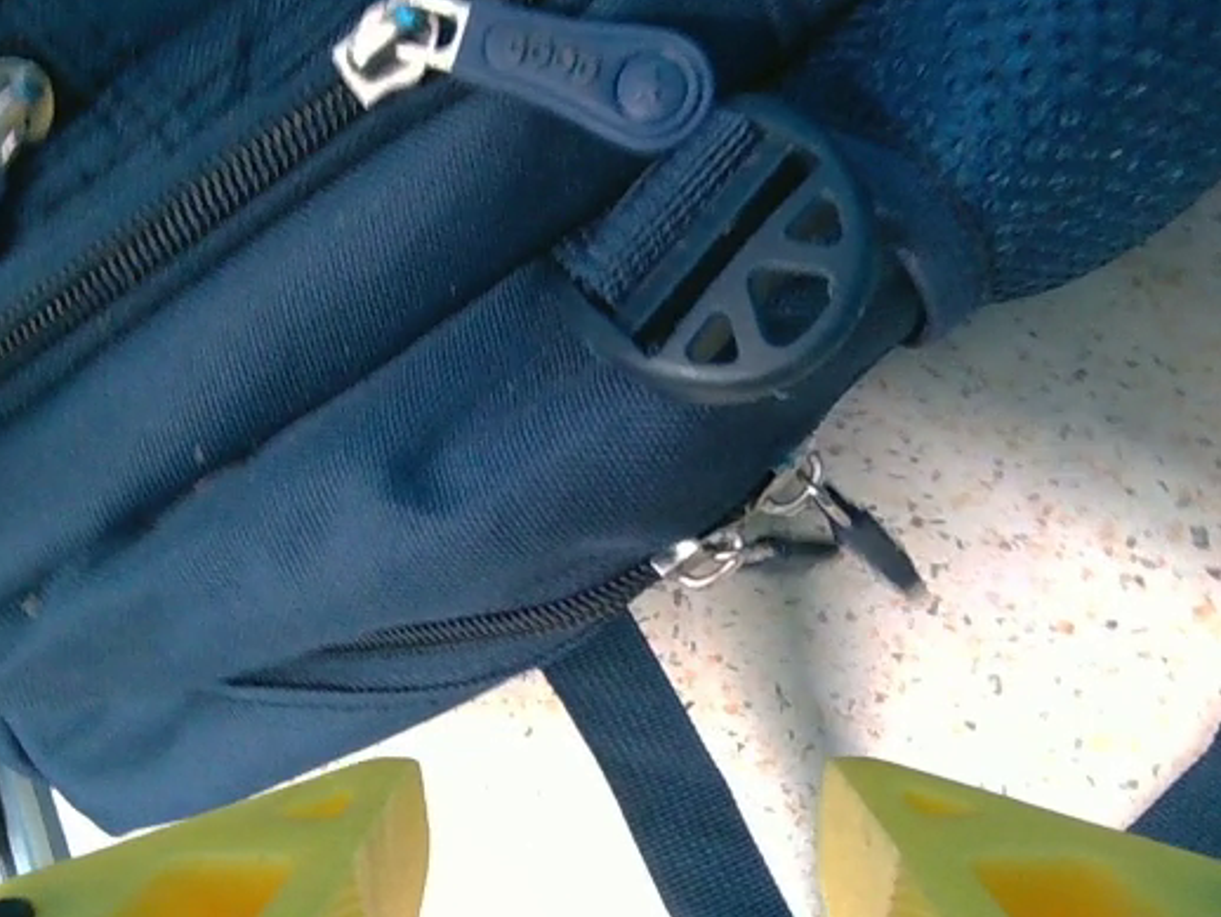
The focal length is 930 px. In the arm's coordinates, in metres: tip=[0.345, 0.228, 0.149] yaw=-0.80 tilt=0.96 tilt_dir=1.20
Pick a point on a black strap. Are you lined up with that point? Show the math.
Black strap: pixel (663, 790)
Going straight down, the gripper lands at: (945, 814)
Offset right in the picture ≈ -0.047 m
Offset up in the picture ≈ 0.005 m
Picture right, in the arm's axes = (cos(yaw), sin(yaw)) = (cos(-0.80), sin(-0.80)) = (0.697, -0.717)
Picture up, in the arm's axes = (-sin(yaw), cos(yaw)) = (0.717, 0.697)
Move = offset right × picture right + offset up × picture up = -0.047 × (0.697, -0.717) + 0.005 × (0.717, 0.697) = (-0.029, 0.037) m
Target = tip + move = (0.345, 0.228) + (-0.029, 0.037) = (0.316, 0.265) m
Distance to move = √((-0.029)² + 0.037²) = 0.047 m
Lined up (within 0.02 m)? 0.047 ≥ 0.02, so no
